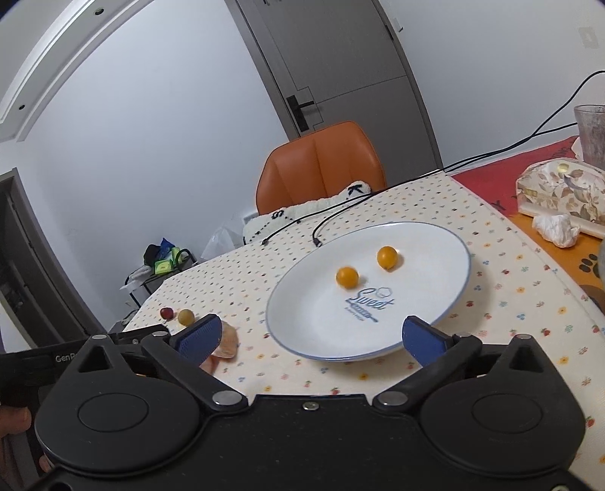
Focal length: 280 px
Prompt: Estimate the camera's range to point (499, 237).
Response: Somewhere near 10.7 in.

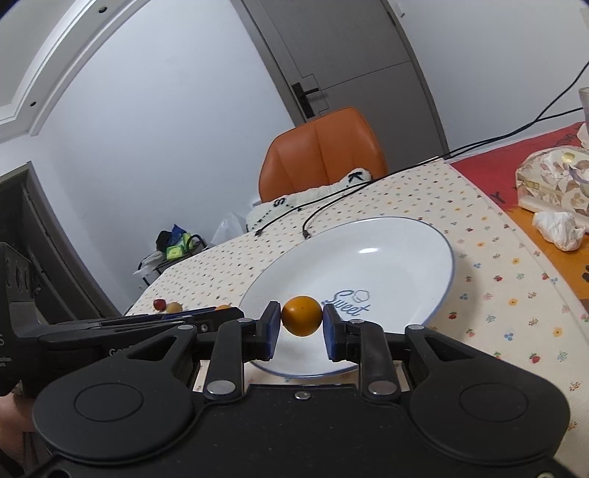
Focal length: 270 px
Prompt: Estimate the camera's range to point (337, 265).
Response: Somewhere near 12.1 in.

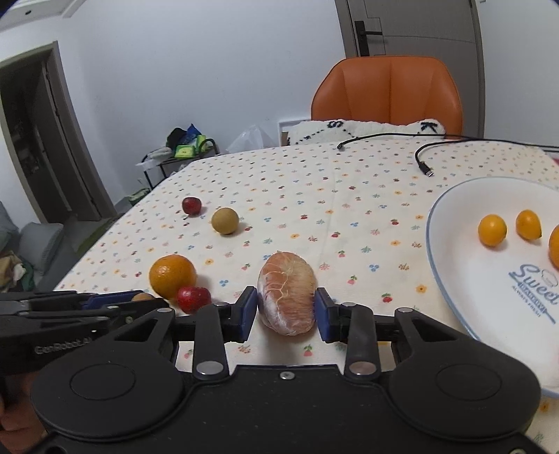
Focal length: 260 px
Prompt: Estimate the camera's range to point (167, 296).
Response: Somewhere near 7.1 in.

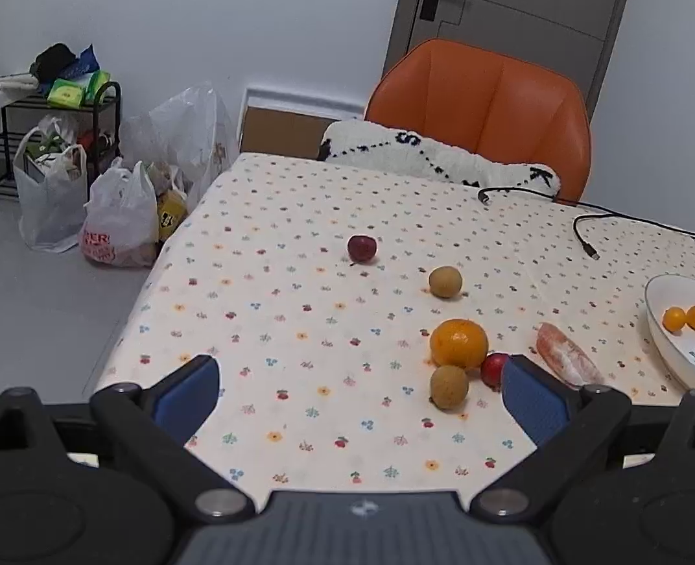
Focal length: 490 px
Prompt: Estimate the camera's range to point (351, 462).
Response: Somewhere near 9.8 in.

